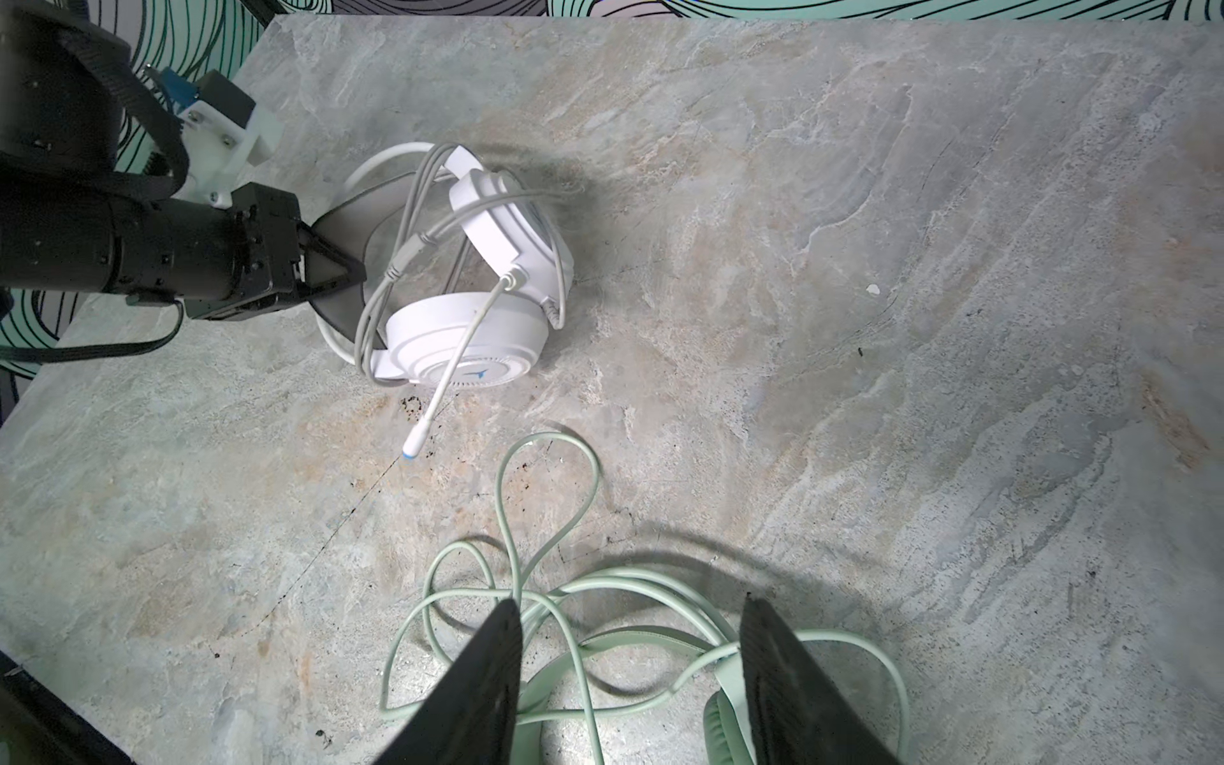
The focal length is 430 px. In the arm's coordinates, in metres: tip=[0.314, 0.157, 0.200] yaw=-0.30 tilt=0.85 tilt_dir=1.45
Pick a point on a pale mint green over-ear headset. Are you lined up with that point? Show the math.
Pale mint green over-ear headset: at (728, 735)
Spot straight below the gripper: (684, 575)
Gap right in the image ≈ 0.021 m
Gap up in the image ≈ -0.056 m
Image right, in the arm's axes = (cos(yaw), sin(yaw)) = (cos(-0.30), sin(-0.30)) = (0.955, -0.296)
Image up, in the arm's axes = (-sin(yaw), cos(yaw)) = (0.296, 0.955)
Move = gap right × image right + gap up × image up = 0.021 × (0.955, -0.296) + (-0.056) × (0.296, 0.955) = (0.003, -0.060) m
Goal = tip + move = (0.314, 0.157) + (0.003, -0.060) = (0.317, 0.097) m
Distance to move = √(0.003² + (-0.060)²) = 0.060 m
Lined up (within 0.02 m)? 0.060 ≥ 0.02, so no
